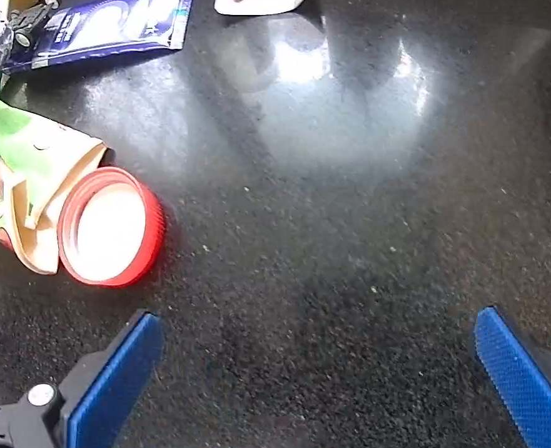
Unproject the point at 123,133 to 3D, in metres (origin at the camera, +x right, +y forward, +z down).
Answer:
(-0.083, 0.193, -0.048)

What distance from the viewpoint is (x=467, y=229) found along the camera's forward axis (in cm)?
15.0

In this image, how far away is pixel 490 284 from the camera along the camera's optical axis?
144 millimetres

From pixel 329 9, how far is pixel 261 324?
16.6 cm

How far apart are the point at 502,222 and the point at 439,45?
0.10 m

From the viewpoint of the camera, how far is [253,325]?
0.523ft

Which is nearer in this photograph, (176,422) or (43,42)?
(176,422)

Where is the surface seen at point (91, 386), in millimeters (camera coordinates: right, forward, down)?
(-44, 77, 38)

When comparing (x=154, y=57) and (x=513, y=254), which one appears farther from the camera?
(x=154, y=57)

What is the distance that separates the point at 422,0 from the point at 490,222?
0.426ft

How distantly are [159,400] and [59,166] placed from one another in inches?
4.95

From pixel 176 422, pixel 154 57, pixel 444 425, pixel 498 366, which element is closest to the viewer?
pixel 498 366

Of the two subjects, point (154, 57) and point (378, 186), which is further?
point (154, 57)

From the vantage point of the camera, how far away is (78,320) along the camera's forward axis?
176mm

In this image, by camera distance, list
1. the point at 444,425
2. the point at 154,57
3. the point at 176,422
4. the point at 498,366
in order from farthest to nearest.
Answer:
the point at 154,57 → the point at 176,422 → the point at 444,425 → the point at 498,366

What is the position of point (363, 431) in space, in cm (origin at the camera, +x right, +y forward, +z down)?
(3.5, 14.1, 8.7)

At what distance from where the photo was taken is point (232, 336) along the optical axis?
6.31 inches

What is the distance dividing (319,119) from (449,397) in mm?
137

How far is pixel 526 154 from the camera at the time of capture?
0.15 m

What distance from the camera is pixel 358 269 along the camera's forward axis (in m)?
0.16

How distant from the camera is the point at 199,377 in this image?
159 millimetres

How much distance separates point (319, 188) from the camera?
0.17 m

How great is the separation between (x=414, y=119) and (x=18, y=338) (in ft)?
0.81
